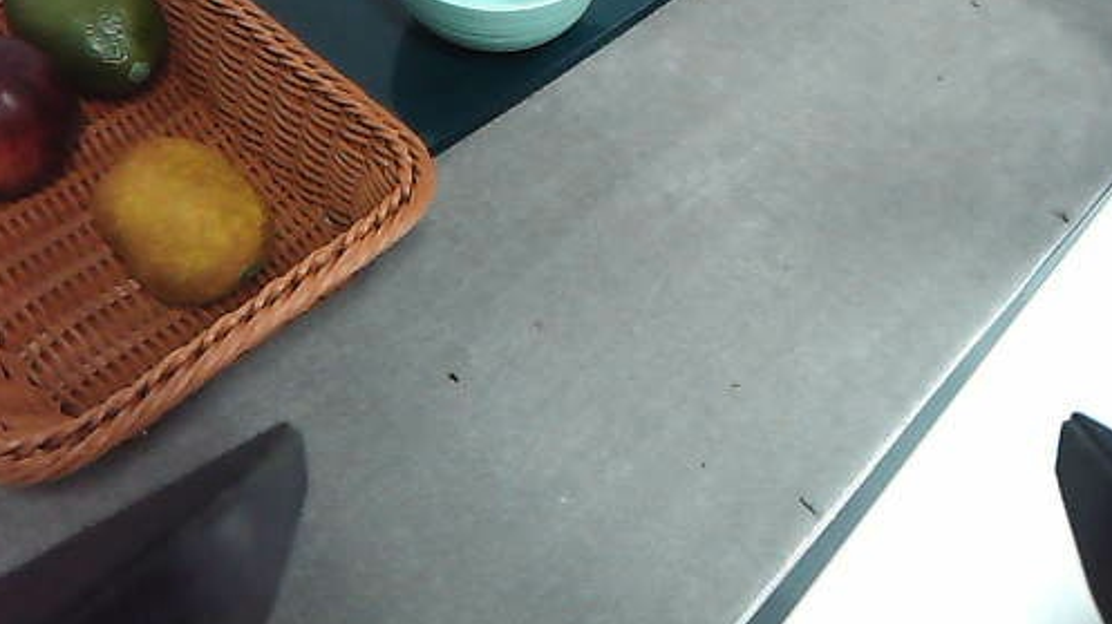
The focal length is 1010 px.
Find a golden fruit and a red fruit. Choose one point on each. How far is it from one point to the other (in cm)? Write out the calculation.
Golden fruit: at (180, 218), depth ≈ 39.8 cm
Red fruit: at (1, 115), depth ≈ 41.0 cm
Offset across the image ≈ 8.8 cm
Depth offset = 41.0 - 39.8 = 1.2 cm
Distance = √(offset across the image² + depth offset²) = √(8.8² + 1.2²) = 8.9 cm
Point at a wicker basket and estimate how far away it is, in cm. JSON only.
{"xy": [267, 77], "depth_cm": 45.4}
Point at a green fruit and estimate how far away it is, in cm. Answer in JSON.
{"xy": [90, 16], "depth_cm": 44.6}
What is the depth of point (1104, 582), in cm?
10.9
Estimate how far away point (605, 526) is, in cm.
40.3
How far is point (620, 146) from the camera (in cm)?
52.0
